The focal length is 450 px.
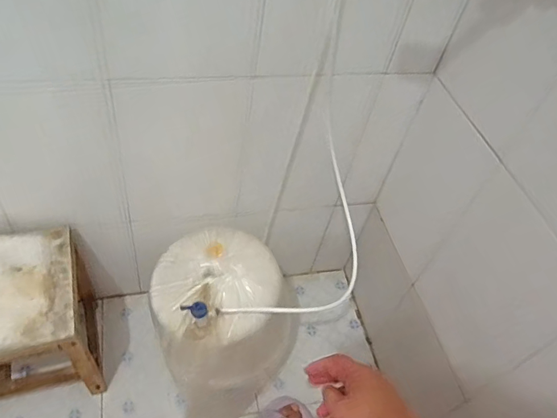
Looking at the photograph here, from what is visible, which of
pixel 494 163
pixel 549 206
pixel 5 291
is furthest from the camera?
pixel 5 291

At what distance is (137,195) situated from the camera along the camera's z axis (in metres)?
0.785

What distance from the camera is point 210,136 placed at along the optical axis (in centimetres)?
73.5

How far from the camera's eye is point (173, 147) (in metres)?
0.732

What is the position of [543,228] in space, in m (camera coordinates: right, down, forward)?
(0.301, 0.022, 0.543)

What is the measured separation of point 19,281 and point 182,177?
12.44 inches

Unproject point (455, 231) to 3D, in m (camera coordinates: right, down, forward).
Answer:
(0.266, 0.034, 0.709)

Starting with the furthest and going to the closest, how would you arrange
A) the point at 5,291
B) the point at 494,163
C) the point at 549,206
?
the point at 5,291, the point at 494,163, the point at 549,206

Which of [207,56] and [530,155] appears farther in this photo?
[207,56]

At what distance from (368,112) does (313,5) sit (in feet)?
0.772

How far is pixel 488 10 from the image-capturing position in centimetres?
59.5

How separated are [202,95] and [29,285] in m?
0.408

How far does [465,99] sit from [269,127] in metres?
0.286

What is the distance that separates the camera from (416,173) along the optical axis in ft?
2.604

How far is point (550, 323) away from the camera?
0.559m

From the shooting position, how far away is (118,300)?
0.971 metres

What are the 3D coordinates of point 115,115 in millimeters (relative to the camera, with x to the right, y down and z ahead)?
(-237, -135, 638)

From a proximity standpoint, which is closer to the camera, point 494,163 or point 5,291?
point 494,163

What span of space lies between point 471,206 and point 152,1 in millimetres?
509

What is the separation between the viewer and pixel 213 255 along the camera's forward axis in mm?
692

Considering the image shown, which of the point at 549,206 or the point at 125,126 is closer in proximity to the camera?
the point at 549,206

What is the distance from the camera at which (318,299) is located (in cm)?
105.9

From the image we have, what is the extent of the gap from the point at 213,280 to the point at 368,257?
42.3 centimetres
